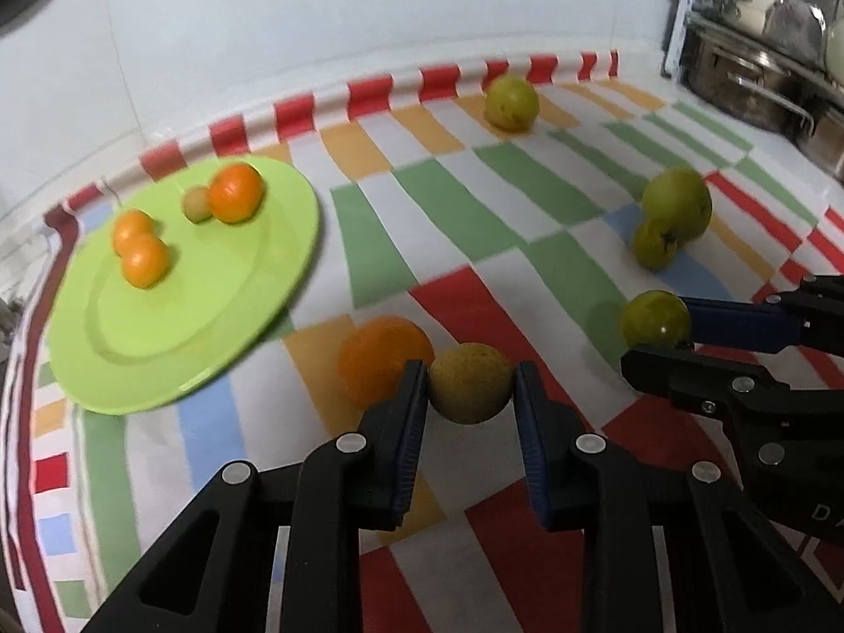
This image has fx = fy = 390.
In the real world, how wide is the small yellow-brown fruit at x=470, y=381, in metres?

Looks like 0.026 metres.

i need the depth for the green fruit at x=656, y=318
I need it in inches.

Its depth is about 5.2 inches.

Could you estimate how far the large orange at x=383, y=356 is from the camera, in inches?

About 5.4 inches from the camera.

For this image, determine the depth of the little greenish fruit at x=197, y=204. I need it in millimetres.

It's roughly 219 millimetres from the lens.

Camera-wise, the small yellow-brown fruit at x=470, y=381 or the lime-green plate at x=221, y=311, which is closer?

the small yellow-brown fruit

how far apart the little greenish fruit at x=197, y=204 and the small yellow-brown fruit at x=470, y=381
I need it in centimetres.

Around 23.4 centimetres.

